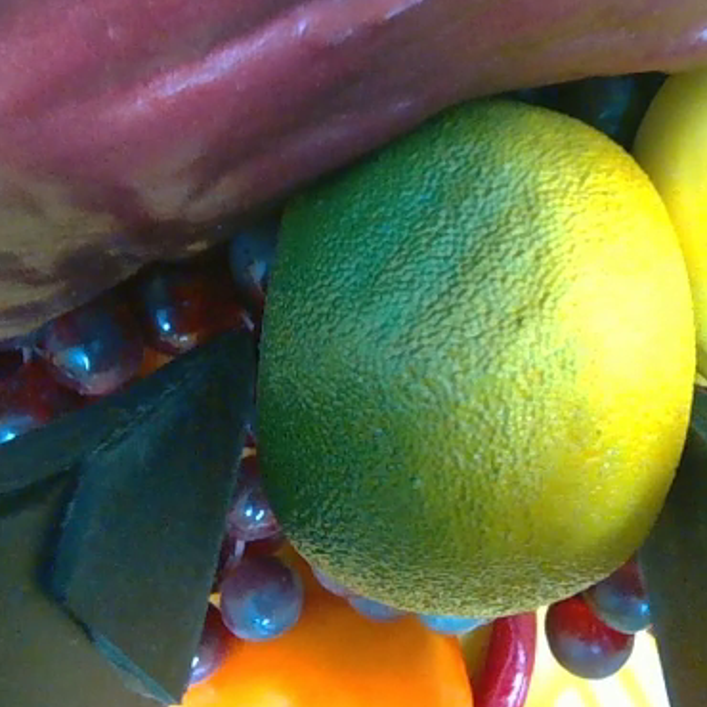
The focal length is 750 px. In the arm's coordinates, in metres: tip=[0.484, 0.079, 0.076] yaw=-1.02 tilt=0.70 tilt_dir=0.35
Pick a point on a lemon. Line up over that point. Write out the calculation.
Lemon: at (478, 352)
Spot straight below the gripper: (428, 355)
Offset right in the picture ~ -0.004 m
Offset up in the picture ~ 0.019 m
Picture right, in the arm's axes = (cos(yaw), sin(yaw)) = (cos(-1.02), sin(-1.02)) = (0.523, -0.852)
Picture up, in the arm's axes = (-sin(yaw), cos(yaw)) = (0.852, 0.523)
Move = offset right * picture right + offset up * picture up = -0.004 * (0.523, -0.852) + 0.019 * (0.852, 0.523) = (0.014, 0.013) m
Target = tip + move = (0.484, 0.079) + (0.014, 0.013) = (0.498, 0.092) m
Distance to move = sqrt(0.014**2 + 0.013**2) = 0.019 m
Lined up before the move (within 0.02 m)? 0.019 < 0.02, so yes
